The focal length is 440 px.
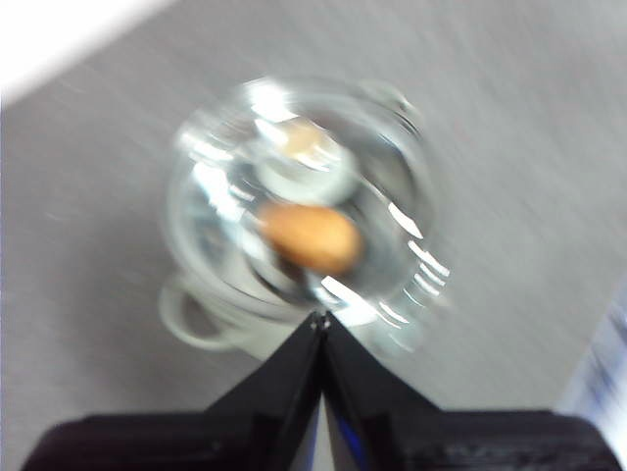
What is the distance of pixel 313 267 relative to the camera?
422mm

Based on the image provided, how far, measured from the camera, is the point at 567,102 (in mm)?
595

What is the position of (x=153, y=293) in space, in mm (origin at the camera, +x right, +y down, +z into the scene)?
(-184, 63, 490)

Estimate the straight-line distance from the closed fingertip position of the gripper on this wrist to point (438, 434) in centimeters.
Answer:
8.0

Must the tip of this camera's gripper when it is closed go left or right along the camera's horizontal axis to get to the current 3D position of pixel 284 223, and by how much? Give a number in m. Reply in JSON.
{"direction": "left", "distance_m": 0.032}

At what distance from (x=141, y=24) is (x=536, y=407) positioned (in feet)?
2.41

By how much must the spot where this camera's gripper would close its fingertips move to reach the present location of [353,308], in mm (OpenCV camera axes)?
(24, 26, 195)

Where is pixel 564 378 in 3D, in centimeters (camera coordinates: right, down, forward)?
(23.6, 13.7, 43.2)

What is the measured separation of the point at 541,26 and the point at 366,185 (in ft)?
1.35

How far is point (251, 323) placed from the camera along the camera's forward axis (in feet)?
1.12

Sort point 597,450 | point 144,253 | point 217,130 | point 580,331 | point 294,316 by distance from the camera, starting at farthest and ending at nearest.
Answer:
point 144,253 > point 580,331 > point 217,130 > point 294,316 > point 597,450

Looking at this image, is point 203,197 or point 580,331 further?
point 580,331

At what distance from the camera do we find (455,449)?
0.171 ft

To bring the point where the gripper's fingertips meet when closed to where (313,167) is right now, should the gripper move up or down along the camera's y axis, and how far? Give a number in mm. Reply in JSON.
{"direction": "up", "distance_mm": 78}

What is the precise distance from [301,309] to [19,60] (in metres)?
0.58

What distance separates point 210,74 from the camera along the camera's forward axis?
0.63 meters

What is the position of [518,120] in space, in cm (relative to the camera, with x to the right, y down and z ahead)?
(25.8, -15.1, 58.4)

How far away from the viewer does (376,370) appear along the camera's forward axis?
94mm

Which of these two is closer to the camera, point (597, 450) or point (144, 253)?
point (597, 450)

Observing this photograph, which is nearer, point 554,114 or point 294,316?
point 294,316

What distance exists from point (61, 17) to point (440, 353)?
2.221 ft

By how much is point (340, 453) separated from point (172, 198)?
325 mm

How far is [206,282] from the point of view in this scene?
1.126 feet

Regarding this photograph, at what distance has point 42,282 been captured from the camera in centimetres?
50.0

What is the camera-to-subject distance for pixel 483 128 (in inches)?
22.82

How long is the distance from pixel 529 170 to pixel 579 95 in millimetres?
150

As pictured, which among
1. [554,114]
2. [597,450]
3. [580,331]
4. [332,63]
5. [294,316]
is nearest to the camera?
[597,450]
